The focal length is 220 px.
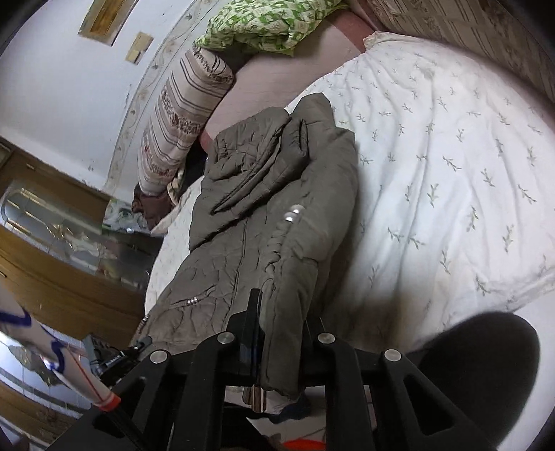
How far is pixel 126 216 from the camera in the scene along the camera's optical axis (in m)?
1.209

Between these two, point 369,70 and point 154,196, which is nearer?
point 369,70

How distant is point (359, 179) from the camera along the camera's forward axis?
0.298m

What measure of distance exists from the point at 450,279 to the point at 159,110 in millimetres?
1117

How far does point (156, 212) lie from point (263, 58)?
0.894 meters

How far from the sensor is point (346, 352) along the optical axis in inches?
2.67

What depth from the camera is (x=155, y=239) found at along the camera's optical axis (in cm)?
139.7

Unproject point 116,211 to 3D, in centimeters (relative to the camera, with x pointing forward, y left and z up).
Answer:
(117.0, 106.9, 11.1)

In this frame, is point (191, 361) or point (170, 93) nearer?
point (191, 361)

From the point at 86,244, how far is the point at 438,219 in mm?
1631

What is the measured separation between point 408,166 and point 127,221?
1512mm

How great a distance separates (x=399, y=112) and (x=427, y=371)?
0.351 m

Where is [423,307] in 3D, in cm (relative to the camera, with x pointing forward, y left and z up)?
(15.4, -13.2, -7.1)

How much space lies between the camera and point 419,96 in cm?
25.5

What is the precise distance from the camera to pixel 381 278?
20.6cm

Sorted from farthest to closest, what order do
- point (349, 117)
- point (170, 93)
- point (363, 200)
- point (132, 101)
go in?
point (132, 101)
point (170, 93)
point (349, 117)
point (363, 200)

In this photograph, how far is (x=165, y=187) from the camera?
101.7 cm

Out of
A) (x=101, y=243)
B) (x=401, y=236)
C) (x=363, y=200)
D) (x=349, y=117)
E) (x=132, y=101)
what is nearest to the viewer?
(x=401, y=236)

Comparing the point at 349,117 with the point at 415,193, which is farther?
the point at 349,117

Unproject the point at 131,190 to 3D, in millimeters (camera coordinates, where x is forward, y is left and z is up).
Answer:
(1337, 1065, 271)

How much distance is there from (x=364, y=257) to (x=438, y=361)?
0.144 m

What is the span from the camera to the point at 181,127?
754mm

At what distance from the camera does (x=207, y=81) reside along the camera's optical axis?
620mm
